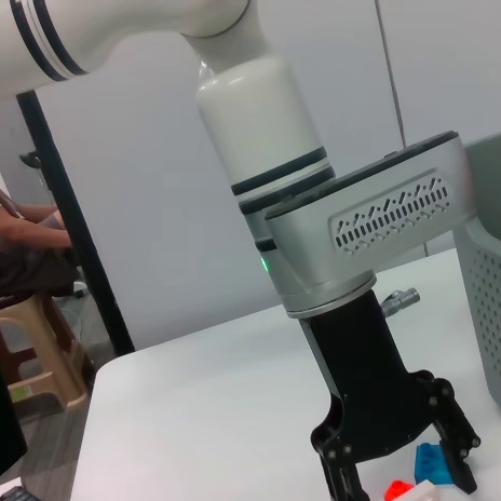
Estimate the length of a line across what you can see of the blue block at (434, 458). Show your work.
Physical span: about 2.6 cm
Opposite edges: (434, 445), (434, 483)
Apparent span = 483 - 445 = 38 px
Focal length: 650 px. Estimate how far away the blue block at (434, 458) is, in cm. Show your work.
Depth = focal length * physical span / apparent span = 650 * 2.6 / 38 = 44.5 cm
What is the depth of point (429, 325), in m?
0.649
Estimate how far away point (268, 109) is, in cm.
35.3
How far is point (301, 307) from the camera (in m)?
0.364
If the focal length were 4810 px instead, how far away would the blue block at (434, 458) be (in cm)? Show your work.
Depth = focal length * physical span / apparent span = 4810 * 2.6 / 38 = 329.1 cm
